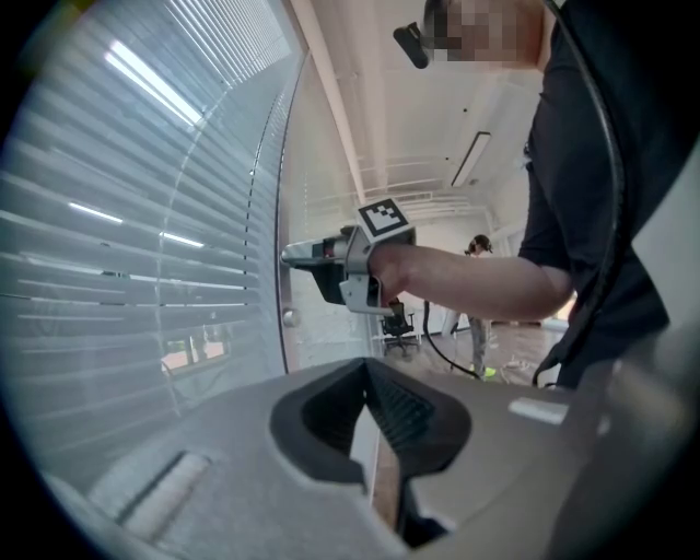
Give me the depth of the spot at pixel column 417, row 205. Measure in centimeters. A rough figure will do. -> 300 centimeters.
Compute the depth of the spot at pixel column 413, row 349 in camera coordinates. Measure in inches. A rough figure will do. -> 110 inches.
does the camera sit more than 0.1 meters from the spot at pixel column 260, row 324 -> Yes.
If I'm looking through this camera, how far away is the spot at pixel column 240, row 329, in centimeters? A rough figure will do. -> 19 centimeters.
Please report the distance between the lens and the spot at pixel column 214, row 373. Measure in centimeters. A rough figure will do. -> 14 centimeters.
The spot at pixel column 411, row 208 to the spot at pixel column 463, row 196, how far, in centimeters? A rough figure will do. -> 119 centimeters.
